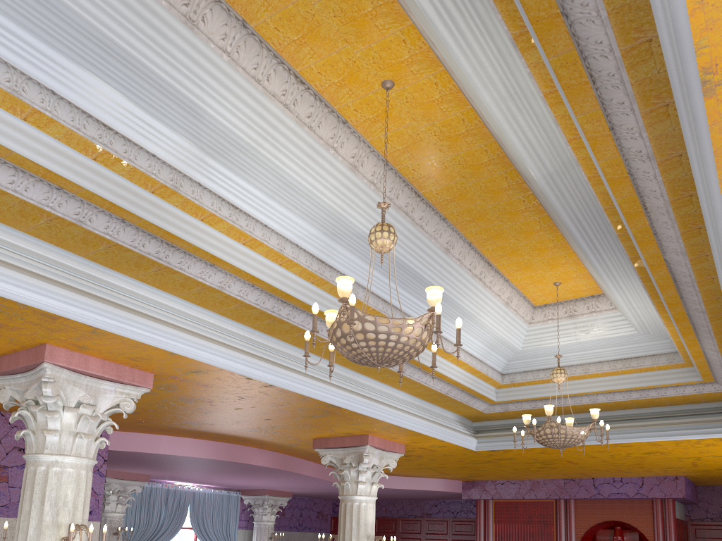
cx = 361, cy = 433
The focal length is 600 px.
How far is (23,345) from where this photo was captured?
16.6 feet

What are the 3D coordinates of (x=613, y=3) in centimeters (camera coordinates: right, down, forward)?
(96, -163, 230)

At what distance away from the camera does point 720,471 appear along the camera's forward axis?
11.6m

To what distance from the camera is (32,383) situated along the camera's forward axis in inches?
208

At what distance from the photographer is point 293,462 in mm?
11609

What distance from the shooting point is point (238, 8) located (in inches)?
146

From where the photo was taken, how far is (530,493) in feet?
46.6

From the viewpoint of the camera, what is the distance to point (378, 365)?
3.93m

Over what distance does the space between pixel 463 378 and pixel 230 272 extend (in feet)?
13.9

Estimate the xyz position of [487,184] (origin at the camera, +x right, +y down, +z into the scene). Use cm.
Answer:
(114, -224, 546)

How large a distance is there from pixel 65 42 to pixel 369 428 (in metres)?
5.68

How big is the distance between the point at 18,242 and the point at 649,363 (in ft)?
23.9

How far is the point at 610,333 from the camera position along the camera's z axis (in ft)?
25.8

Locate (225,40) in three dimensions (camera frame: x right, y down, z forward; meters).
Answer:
(-0.85, -2.46, 3.78)

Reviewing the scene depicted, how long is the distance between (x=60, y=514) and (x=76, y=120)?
3172 millimetres

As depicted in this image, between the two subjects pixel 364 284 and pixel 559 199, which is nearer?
pixel 559 199

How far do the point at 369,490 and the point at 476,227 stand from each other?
4363mm

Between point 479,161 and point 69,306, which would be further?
point 479,161

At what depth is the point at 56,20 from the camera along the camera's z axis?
128 inches

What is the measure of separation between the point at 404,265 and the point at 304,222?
4.12 ft

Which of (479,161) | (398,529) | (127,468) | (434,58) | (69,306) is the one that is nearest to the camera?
(434,58)

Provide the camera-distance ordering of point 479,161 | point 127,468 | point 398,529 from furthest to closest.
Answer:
point 398,529 > point 127,468 > point 479,161

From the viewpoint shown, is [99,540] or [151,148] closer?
[151,148]
